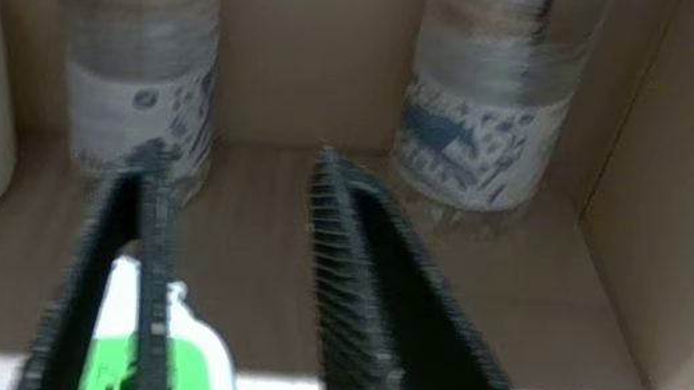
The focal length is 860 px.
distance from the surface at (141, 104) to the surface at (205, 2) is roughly 5.2 cm
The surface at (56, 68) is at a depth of 42.8 cm.
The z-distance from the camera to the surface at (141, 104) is 36.8 cm.
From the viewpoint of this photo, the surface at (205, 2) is 36.1 cm away.
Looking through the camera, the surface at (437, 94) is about 39.5 cm away.
